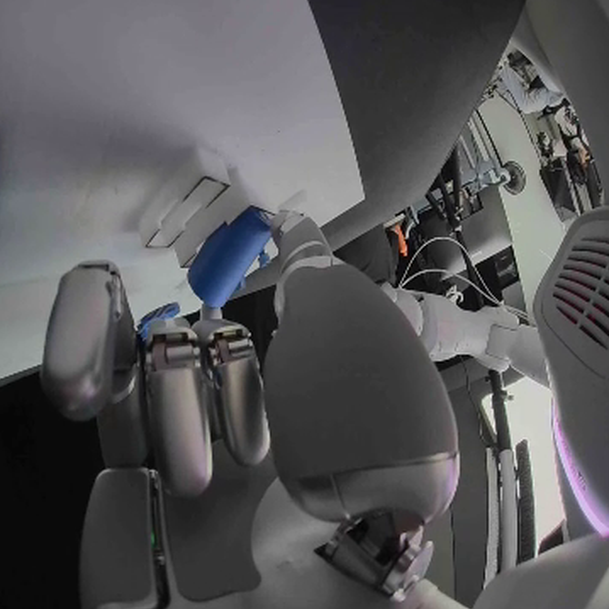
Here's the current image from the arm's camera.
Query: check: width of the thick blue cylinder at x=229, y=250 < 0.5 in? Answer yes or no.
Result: No
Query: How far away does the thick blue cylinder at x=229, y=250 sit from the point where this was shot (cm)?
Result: ~13.6 cm
